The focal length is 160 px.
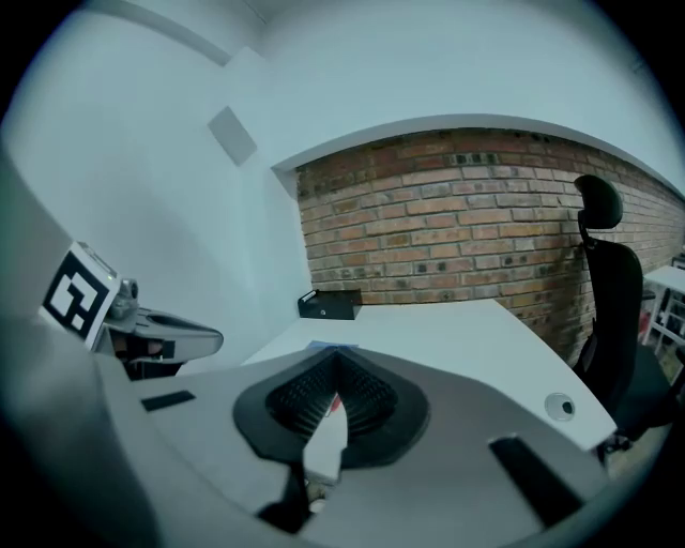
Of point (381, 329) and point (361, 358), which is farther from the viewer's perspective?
point (381, 329)

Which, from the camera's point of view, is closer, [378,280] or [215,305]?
[215,305]

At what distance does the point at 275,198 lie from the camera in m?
0.61

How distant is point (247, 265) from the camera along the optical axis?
0.63 meters

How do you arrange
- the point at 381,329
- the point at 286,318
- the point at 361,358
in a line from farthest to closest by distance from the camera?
the point at 286,318
the point at 381,329
the point at 361,358

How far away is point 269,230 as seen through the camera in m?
0.58

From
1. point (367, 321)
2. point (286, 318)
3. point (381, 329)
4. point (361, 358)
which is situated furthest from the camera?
point (286, 318)

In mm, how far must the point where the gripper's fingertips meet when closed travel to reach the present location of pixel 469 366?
354

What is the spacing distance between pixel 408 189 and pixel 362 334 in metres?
0.55

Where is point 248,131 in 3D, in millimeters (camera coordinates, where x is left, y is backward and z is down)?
(366, -468, -550)

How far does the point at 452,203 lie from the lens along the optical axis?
0.52 m

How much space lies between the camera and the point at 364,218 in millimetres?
644

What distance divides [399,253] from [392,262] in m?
0.05

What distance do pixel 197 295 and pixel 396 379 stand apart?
632mm

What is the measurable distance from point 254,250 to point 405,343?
0.62m

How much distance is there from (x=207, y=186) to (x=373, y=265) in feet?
2.40

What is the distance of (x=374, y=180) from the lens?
60.0 centimetres

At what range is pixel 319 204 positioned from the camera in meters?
0.70

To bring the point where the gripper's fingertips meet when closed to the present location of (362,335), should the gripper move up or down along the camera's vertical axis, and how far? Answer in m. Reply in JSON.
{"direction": "down", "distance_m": 0.148}

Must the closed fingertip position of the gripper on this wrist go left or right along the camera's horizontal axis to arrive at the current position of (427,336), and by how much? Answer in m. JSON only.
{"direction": "right", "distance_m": 0.247}

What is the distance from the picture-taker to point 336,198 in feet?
2.19

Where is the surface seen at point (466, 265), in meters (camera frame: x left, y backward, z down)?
(-0.480, -0.536, -0.017)

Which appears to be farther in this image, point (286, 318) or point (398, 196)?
point (286, 318)

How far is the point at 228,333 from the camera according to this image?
20.46 inches

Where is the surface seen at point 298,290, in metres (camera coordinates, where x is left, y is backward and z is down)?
(0.195, -0.705, 0.090)

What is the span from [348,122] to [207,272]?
2.363 ft

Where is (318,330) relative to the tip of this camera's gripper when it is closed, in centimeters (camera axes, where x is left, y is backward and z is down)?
(7.5, -43.7, 15.6)
